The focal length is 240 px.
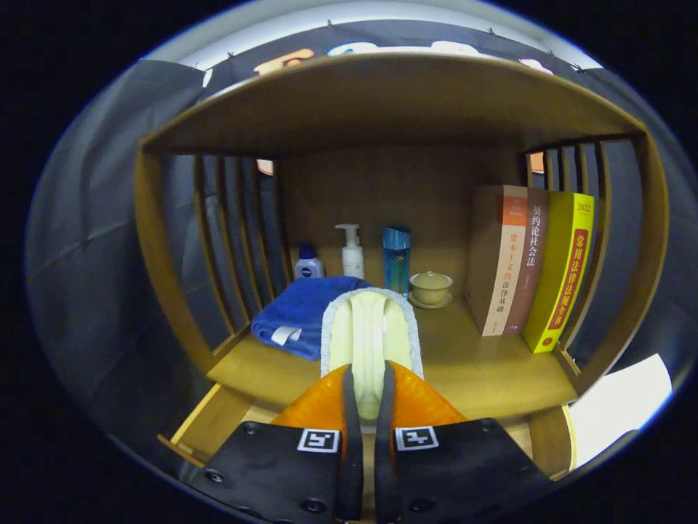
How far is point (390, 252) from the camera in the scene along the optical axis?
46.2 centimetres

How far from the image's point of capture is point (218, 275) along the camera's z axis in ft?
1.178

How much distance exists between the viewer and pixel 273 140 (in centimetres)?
35.2

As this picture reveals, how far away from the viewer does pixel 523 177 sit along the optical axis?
386mm

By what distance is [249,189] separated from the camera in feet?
1.403

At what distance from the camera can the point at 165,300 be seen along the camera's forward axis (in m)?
0.247

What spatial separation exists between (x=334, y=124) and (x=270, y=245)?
1.069ft

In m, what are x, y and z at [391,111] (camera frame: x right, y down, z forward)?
(0.051, -0.229, 0.251)

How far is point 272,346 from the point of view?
0.374m

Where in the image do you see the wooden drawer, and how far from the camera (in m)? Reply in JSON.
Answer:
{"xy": [212, 422], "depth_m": 0.242}

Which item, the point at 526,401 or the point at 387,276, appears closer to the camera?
the point at 526,401

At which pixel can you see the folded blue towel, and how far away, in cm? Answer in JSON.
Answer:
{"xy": [303, 313], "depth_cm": 37.2}

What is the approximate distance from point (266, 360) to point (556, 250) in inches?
18.89

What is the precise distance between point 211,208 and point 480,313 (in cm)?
50.7

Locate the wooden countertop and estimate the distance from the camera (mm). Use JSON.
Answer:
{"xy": [488, 364], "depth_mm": 278}

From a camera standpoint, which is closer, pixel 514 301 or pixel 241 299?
pixel 514 301

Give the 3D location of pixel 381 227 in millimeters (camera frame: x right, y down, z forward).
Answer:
(70, -87, 511)

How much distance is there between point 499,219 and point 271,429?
36.7 cm

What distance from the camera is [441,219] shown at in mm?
473

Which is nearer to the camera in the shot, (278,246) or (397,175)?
(397,175)
